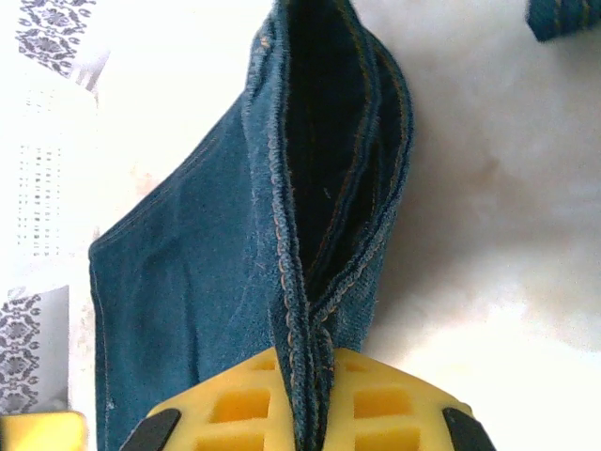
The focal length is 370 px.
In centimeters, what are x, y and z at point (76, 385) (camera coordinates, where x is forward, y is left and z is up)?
(57.8, 35.4, -24.7)

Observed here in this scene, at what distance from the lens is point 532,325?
11.7 cm

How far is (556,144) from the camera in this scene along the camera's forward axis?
0.116 metres

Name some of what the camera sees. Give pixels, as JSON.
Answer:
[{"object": "stitched hem", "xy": [310, 310]}]

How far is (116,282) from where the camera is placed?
365 mm

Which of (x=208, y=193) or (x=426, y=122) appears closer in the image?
(x=426, y=122)

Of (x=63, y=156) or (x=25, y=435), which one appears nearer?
(x=25, y=435)

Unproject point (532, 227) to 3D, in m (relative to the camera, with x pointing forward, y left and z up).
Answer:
(0.119, -0.076, 0.001)

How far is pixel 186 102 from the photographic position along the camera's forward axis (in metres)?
0.323

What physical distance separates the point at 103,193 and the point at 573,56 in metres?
0.532

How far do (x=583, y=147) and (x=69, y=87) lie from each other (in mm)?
657

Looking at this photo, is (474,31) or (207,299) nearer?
(474,31)

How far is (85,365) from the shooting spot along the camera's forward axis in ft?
1.769

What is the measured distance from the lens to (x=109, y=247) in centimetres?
38.6

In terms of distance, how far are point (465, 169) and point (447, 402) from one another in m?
0.096

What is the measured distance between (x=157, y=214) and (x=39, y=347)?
55.2 centimetres

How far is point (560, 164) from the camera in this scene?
0.115 m

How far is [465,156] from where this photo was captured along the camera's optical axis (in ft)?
0.450
